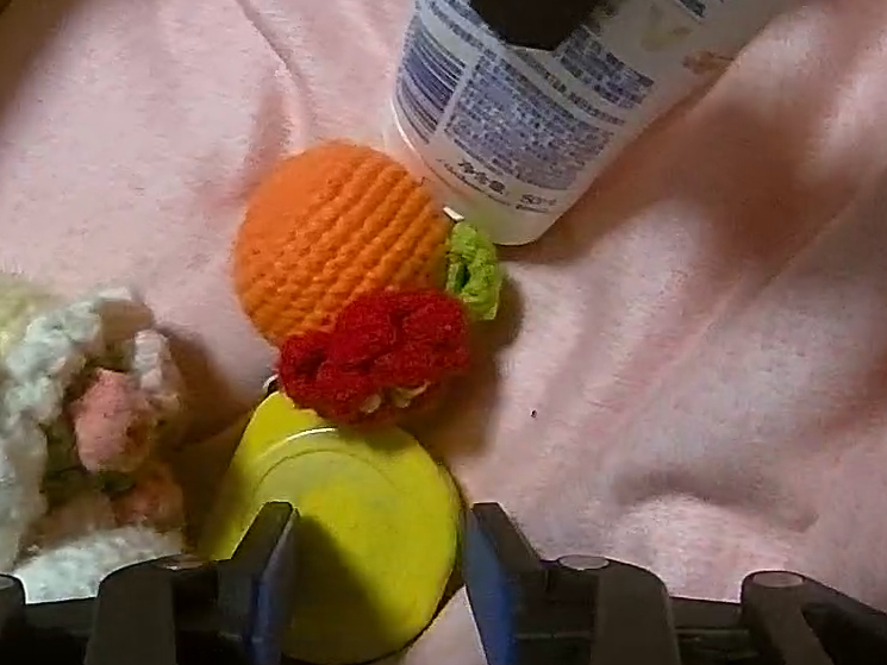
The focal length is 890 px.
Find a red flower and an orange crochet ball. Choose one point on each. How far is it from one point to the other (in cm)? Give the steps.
Red flower: at (386, 345), depth ~ 15.3 cm
Orange crochet ball: at (339, 223), depth ~ 16.0 cm
Gap in the image plane ~ 2.3 cm
Depth gap = 16.0 - 15.3 = 0.7 cm
Straight-line distance = sqrt(gap in the image plane**2 + depth gap**2) = sqrt(2.3**2 + 0.7**2) = 2.4 cm
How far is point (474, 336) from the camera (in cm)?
17.1
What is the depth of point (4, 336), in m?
0.135
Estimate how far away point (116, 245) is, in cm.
18.5
